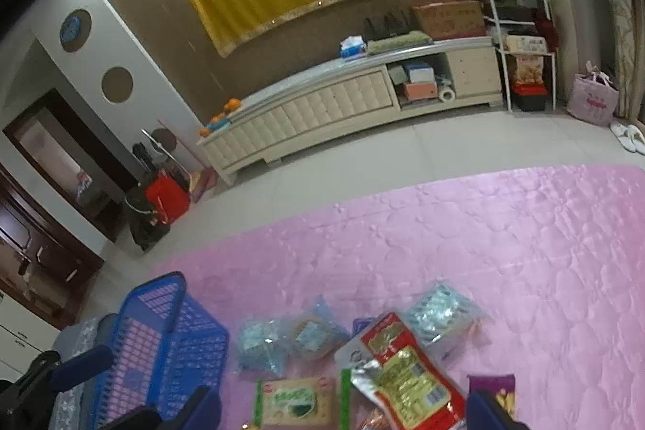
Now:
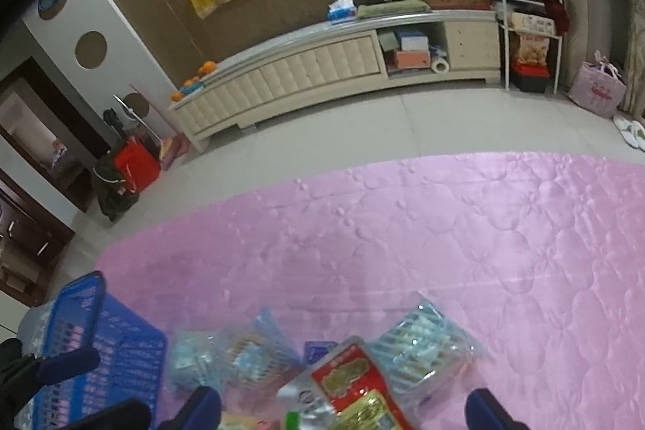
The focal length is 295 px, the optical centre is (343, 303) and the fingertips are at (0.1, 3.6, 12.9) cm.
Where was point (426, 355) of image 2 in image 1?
[443, 317]
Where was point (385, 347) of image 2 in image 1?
[413, 314]
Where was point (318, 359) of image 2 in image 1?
[364, 328]
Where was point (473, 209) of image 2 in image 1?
[474, 218]
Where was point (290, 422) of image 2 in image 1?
[344, 377]
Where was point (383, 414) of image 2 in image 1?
[415, 363]
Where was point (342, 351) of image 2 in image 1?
[382, 319]
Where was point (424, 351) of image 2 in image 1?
[441, 314]
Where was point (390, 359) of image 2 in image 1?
[418, 321]
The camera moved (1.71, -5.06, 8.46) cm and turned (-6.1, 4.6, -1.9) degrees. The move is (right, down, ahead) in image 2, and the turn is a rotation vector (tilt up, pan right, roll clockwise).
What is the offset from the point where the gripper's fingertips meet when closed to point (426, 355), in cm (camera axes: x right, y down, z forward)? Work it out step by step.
Match in image 1: (443, 317)
Lens distortion: small
Corrected for the turn = (443, 317) rotated by (6.1, -4.6, 1.9) degrees = (417, 288)
Parallax in y = 288 − 355 = -67 px
Pixels from centre = 288 − 303 = -15 px
Depth = (focal length × move down − pixels from centre × move ahead) / parallax = (295 × (-5.06) − (-15) × 8.46) / (-67) = (-1492.7 − (-126.9)) / (-67) = -1365.8 / (-67) = 20.4 cm
Right of the camera ≈ 5.9 cm
Down from the camera ≈ 3.7 cm
Offset = (right, down, depth) − fingertips = (5.9, 3.7, 20.4) − (0.1, 3.6, 12.9) = (5.8, 0.1, 7.5) cm
Would closing now pinch that exact spot? no
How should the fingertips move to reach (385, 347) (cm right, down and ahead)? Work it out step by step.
Match in image 1: (413, 314)
Lens distortion: small
Corrected for the turn = (413, 314) rotated by (6.1, -4.6, 1.9) degrees = (389, 285)
Parallax in y = 285 − 347 = -62 px
Pixels from centre = 285 − 303 = -18 px
Depth = (focal length × move down − pixels from centre × move ahead) / parallax = (295 × (-5.06) − (-18) × 8.46) / (-62) = (-1492.7 − (-152.28)) / (-62) = -1340.42 / (-62) = 21.6 cm
Right of the camera = (x − centre x) × depth / focal length = (385 − 343) × 21.6 / 295 = 3.1 cm
Down from the camera = (y − centre y) × depth / focal length = (347 − 303) × 21.6 / 295 = 3.2 cm
Offset = (right, down, depth) − fingertips = (3.1, 3.2, 21.6) − (0.1, 3.6, 12.9) = (3.0, -0.4, 8.7) cm
Would closing now pinch that exact spot? no
